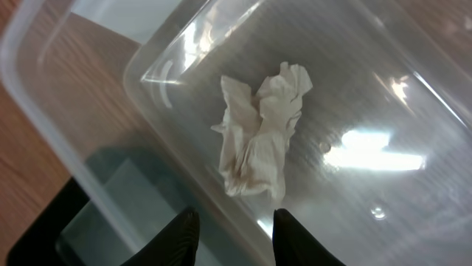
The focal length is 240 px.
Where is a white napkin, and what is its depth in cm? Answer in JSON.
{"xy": [253, 174], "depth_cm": 13.7}
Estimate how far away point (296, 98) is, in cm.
15.6
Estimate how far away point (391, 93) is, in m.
0.17
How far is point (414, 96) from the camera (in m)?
0.17
